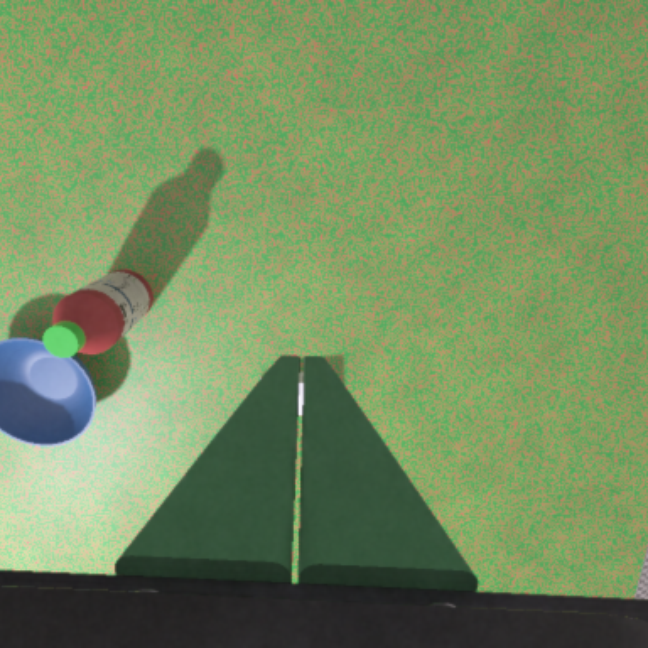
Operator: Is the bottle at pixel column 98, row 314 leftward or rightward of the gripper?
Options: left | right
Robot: left
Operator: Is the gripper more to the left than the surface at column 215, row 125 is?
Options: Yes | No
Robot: No
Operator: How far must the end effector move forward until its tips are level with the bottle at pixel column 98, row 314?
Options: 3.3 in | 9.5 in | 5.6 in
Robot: 9.5 in
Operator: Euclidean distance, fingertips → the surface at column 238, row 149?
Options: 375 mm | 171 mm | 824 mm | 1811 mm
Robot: 375 mm
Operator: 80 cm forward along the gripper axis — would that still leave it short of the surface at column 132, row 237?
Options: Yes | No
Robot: No
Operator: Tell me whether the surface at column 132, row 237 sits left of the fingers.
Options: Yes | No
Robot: Yes
